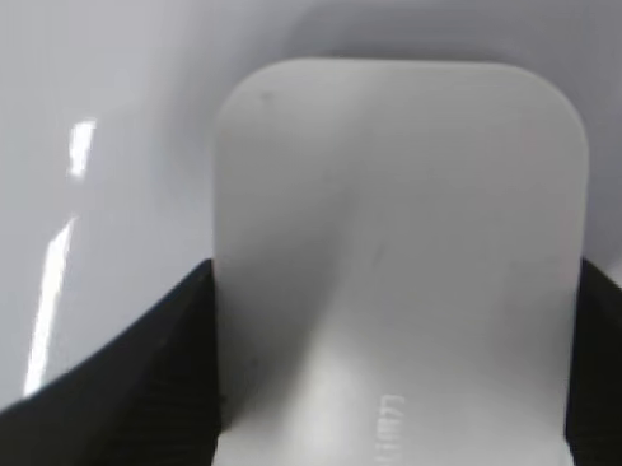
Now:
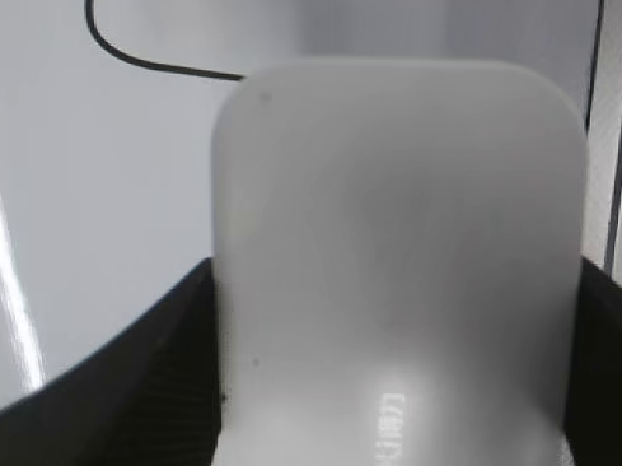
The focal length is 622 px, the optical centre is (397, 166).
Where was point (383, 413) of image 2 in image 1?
moved
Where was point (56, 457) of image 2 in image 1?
on the gripper
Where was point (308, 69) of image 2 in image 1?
moved
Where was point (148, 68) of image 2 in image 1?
out of view
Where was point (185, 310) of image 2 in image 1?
on the gripper
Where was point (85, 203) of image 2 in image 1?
out of view
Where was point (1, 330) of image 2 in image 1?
out of view
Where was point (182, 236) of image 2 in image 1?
out of view
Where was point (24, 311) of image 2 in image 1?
out of view
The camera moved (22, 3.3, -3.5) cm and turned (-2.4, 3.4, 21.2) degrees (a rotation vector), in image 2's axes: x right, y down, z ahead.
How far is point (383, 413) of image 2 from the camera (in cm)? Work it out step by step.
In image 1: it moved, so can't triangulate
Depth by eye: about 10.4 cm
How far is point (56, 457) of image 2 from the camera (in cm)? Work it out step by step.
In image 1: it moves with the camera, so can't triangulate
Depth by eye: about 6.1 cm
